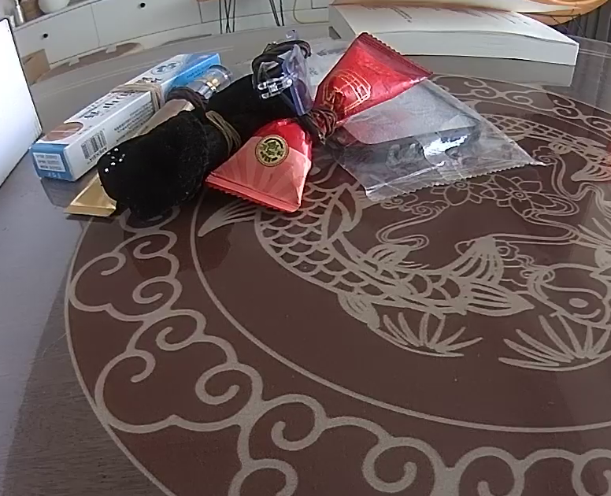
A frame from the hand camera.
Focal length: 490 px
the point at (397,409) distance from lens - 0.127 m
less depth (the point at (598,3) vs the point at (496,483)) - The point at (496,483)
depth at the point at (100,138) - 0.258 m
measured depth of the point at (516,53) - 0.374 m
camera depth of the point at (356,110) - 0.223 m
